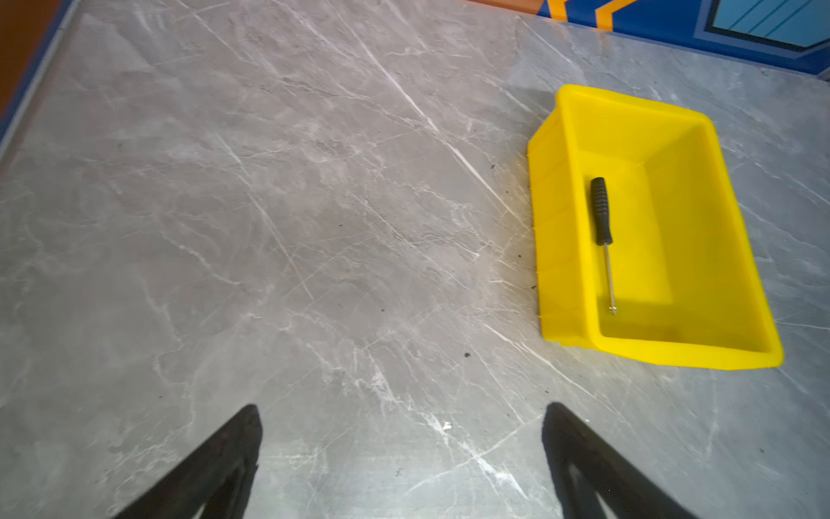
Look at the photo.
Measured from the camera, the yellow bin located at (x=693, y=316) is 11.8 inches away.
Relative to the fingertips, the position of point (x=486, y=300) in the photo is higher.
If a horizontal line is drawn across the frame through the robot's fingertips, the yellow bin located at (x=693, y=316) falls above it.
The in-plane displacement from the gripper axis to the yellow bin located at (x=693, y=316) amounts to 11.7 inches to the right and 3.9 inches down.
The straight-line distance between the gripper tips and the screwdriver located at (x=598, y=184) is 13.7 inches.
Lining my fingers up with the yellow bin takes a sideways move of 11.7 inches to the right.
